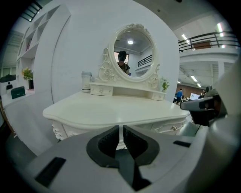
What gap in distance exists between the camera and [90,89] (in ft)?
1.506

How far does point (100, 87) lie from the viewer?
0.404 metres

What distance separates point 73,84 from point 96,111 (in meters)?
0.519

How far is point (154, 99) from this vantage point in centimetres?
52.7

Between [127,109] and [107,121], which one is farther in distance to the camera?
[127,109]

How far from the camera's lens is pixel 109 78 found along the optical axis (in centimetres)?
50.9

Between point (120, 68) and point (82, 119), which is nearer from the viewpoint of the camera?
point (82, 119)

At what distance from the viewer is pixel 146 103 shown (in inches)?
15.97

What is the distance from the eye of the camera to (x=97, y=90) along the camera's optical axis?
0.406 metres

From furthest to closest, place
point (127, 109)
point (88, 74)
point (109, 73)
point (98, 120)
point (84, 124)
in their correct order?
point (109, 73)
point (88, 74)
point (127, 109)
point (98, 120)
point (84, 124)

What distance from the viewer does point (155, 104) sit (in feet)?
1.306

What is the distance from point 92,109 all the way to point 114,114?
0.093 m

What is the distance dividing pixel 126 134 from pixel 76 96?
0.415 metres

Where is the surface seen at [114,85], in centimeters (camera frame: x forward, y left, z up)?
(41.9, 5.0, 8.6)

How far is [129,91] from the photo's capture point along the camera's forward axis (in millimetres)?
559

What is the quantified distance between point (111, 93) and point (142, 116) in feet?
0.982

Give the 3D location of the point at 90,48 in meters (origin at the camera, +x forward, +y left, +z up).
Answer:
(0.416, 0.305, 0.484)
